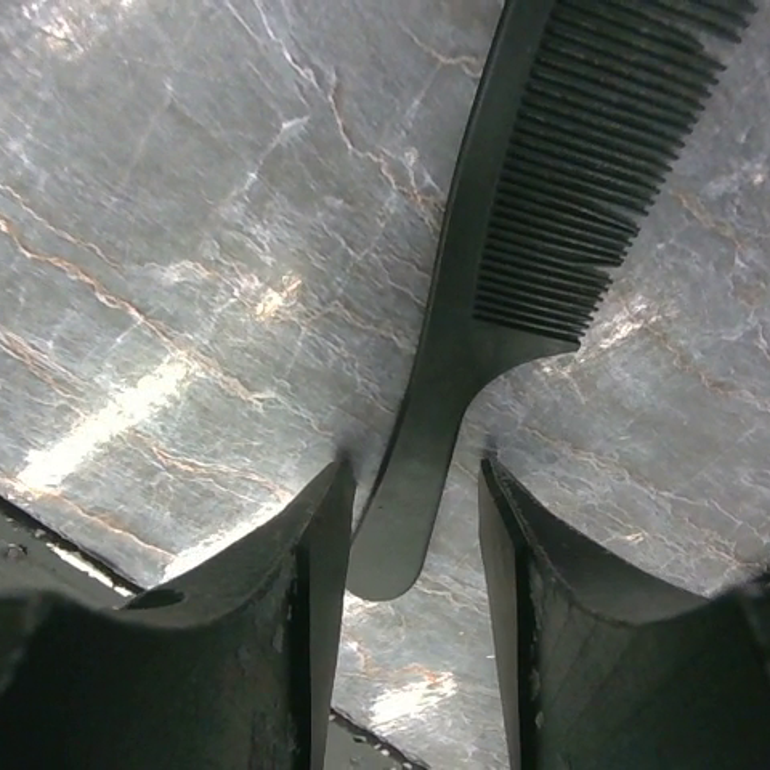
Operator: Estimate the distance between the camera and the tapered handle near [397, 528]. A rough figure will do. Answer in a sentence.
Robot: The depth of the tapered handle near [397, 528] is 16cm.
